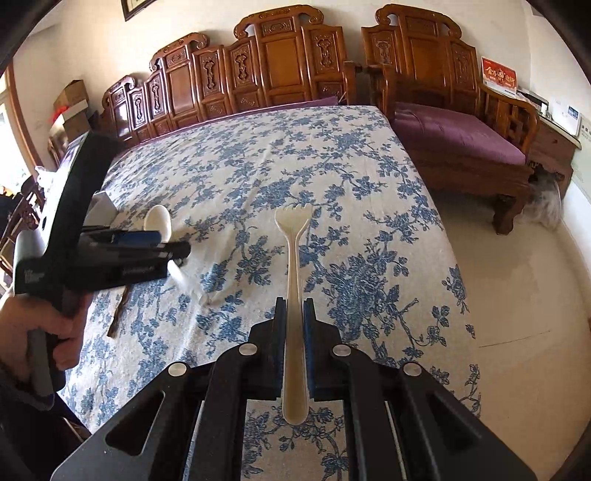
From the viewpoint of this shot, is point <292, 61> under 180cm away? Yes.
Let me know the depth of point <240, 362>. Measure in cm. Around 7.0cm.
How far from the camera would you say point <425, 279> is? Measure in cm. Around 17.4cm.
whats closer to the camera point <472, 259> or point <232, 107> Point <472, 259>.
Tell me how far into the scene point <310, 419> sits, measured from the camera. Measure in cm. Around 12.0cm.
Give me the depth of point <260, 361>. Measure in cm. Around 7.6cm.
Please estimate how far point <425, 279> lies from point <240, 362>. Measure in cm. Around 17.0cm.
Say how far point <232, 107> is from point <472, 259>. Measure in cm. Around 149.3cm.
